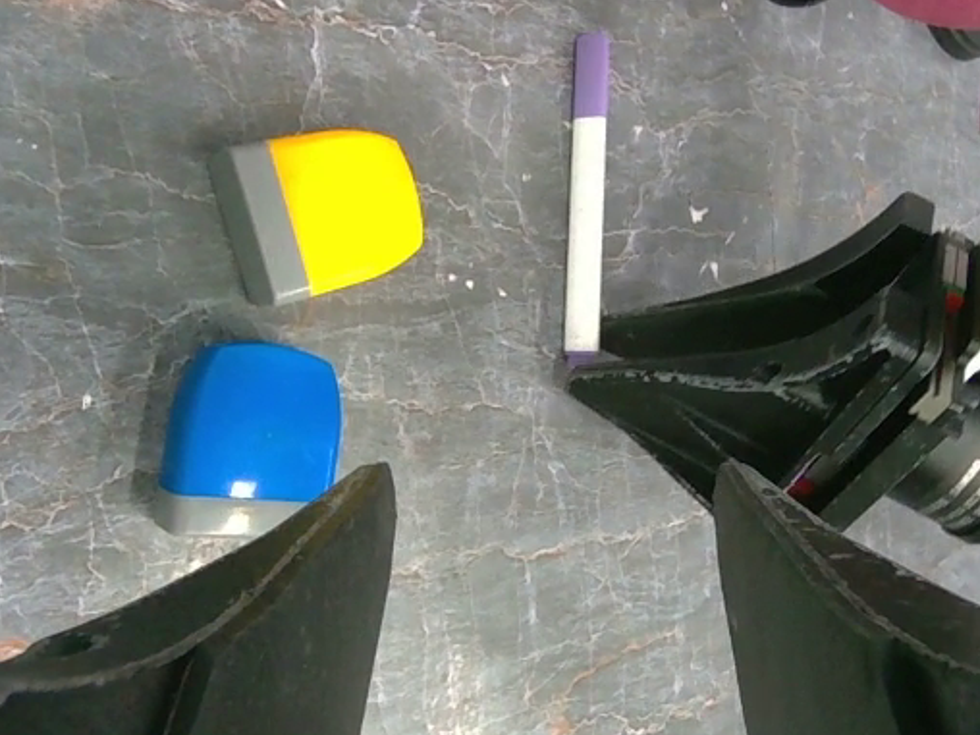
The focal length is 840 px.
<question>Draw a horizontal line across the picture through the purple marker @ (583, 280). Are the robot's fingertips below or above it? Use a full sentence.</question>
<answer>The robot's fingertips appear below the purple marker @ (583, 280) in the picture.</answer>
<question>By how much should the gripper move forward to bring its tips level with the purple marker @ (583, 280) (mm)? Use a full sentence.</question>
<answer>Ignoring sideways offset, the purple marker @ (583, 280) is ahead of the fingertips along the approach axis by 146 mm.</answer>
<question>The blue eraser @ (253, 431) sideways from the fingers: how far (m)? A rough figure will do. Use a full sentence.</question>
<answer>The side-to-side move that centers the gripper on the blue eraser @ (253, 431) is 0.08 m left.</answer>
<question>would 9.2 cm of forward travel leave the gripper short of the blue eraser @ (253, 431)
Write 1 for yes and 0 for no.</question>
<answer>0</answer>
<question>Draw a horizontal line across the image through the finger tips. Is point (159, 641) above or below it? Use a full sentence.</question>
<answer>Point (159, 641) appears below the finger tips in the image.</answer>
